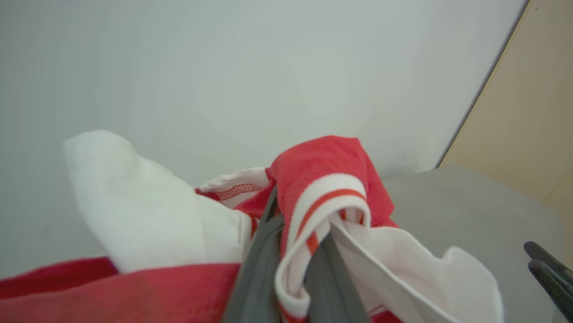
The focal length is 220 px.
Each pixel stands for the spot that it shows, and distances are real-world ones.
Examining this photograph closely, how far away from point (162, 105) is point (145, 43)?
12.4cm

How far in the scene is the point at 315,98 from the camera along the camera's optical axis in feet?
2.324

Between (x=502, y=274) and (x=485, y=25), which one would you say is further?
(x=485, y=25)

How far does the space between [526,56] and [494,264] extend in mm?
1283

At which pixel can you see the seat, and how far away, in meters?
(470, 216), 0.642 meters

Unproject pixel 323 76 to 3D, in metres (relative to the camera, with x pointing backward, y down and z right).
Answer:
(-0.682, -0.296, 0.114)

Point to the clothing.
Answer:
(322, 179)

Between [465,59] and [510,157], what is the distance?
25.24 inches

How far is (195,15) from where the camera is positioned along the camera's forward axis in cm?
43.6

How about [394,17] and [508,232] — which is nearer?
[508,232]

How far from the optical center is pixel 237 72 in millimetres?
539

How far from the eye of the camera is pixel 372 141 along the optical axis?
39.52 inches

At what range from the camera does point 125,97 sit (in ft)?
1.446

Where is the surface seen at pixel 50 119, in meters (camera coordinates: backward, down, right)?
(-0.391, -0.100, -0.450)

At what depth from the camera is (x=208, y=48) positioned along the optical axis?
1.572 ft

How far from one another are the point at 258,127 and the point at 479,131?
1434mm

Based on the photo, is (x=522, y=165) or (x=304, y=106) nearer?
(x=304, y=106)

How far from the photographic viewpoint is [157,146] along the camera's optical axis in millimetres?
523

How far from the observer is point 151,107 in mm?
476
